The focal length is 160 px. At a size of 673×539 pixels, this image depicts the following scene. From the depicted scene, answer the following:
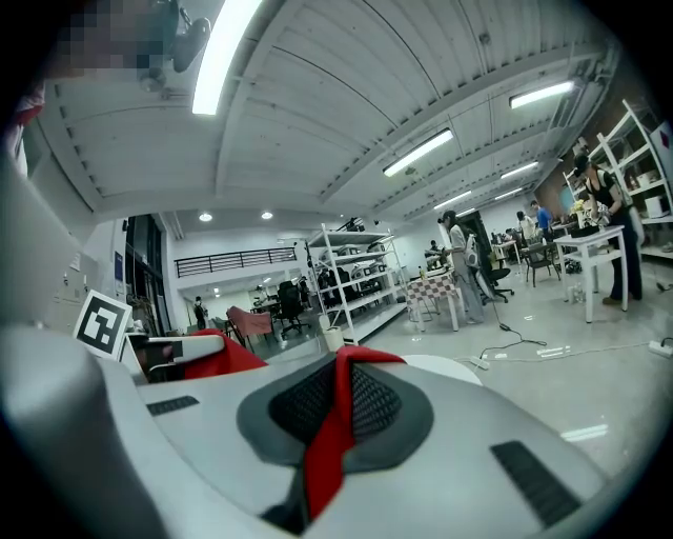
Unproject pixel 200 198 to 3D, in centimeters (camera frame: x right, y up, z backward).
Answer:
(-203.4, 109.8, -175.5)

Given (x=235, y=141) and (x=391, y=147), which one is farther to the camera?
(x=391, y=147)

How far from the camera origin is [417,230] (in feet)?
15.493

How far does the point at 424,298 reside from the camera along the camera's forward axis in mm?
2035

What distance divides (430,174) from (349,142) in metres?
2.395

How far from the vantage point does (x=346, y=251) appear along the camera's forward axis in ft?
9.157

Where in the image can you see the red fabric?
[331, 432]

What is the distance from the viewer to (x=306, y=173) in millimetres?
2340

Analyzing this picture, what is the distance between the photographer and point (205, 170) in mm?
1501

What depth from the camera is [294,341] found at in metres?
2.548

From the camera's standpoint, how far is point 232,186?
2.048 metres

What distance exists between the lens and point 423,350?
166.5cm

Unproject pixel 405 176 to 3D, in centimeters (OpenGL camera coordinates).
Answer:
(149.0, 217.3, -307.5)

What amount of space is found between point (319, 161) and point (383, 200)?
244.4cm

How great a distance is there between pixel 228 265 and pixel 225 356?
809.3cm

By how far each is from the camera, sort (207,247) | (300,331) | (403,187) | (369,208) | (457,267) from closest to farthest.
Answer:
1. (457,267)
2. (300,331)
3. (403,187)
4. (369,208)
5. (207,247)

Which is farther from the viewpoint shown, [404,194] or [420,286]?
[404,194]

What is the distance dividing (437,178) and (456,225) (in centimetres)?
223.5
